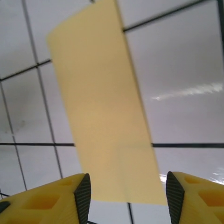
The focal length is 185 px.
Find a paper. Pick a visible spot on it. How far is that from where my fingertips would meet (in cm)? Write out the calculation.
Where the fingertips would meet: at (128, 182), depth: about 9.3 cm
Paper: at (101, 107), depth: about 18.2 cm
Forward = object depth - fingertip depth = 18.2 - 9.3 = 8.9 cm
Right of the fingertips: about -2.5 cm
Down from the fingertips: about -4.1 cm
Distance = sqrt(forward^2 + right^2 + down^2) = sqrt(8.9^2 + (-2.5)^2 + (-4.1)^2) = 10.1 cm
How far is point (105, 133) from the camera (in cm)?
18.6
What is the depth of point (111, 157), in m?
0.187
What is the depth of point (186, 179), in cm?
7.8
